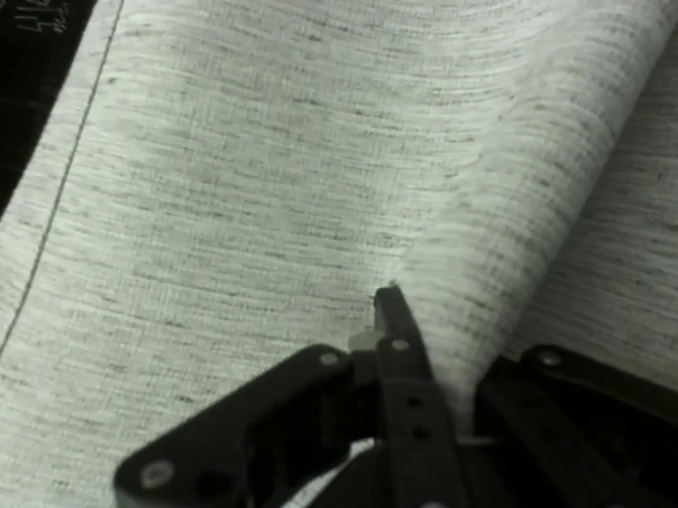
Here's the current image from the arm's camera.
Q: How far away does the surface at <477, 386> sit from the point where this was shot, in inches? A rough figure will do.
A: I'd say 4 in.
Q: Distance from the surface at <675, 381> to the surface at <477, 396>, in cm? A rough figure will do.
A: About 8 cm.
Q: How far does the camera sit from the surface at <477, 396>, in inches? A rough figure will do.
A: About 4 in.
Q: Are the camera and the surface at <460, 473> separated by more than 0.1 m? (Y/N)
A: N
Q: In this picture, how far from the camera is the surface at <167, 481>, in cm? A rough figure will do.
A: It's 8 cm away.
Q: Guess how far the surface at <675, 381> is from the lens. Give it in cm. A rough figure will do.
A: About 15 cm from the camera.
